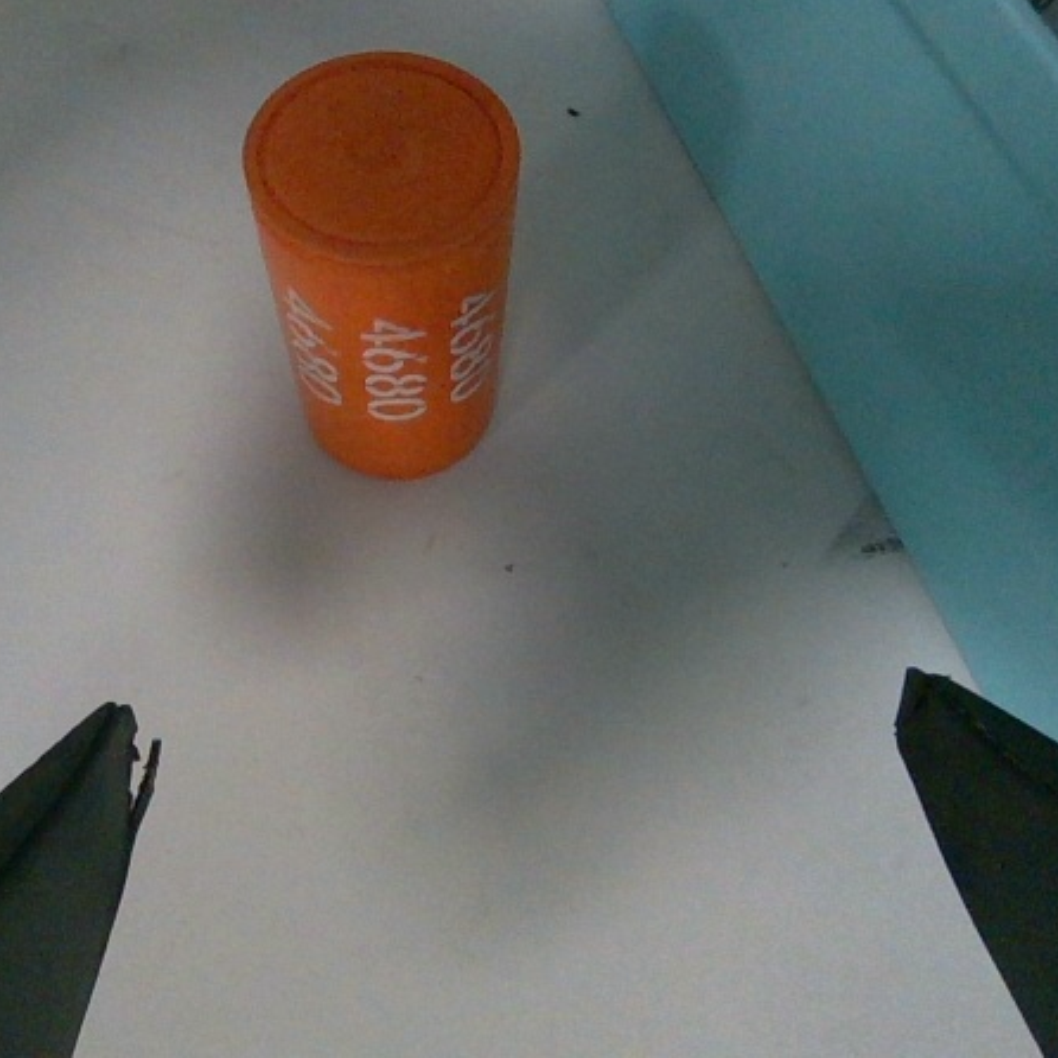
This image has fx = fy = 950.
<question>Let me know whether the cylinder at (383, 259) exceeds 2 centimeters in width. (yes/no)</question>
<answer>yes</answer>
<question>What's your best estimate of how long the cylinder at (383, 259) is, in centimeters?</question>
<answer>9 centimeters</answer>
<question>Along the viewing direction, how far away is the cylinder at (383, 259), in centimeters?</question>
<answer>15 centimeters</answer>
